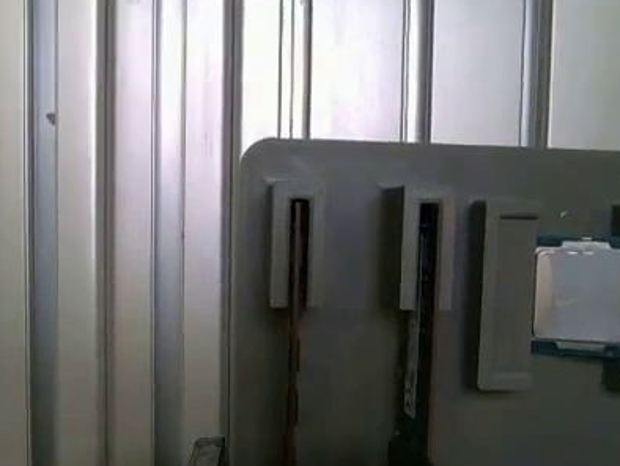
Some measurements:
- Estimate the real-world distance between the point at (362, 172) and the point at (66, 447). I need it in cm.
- About 13cm.
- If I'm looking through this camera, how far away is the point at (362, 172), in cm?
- About 20cm.
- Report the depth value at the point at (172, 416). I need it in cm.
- About 20cm.
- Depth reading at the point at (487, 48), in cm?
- About 21cm.
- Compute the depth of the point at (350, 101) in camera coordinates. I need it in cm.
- About 20cm.
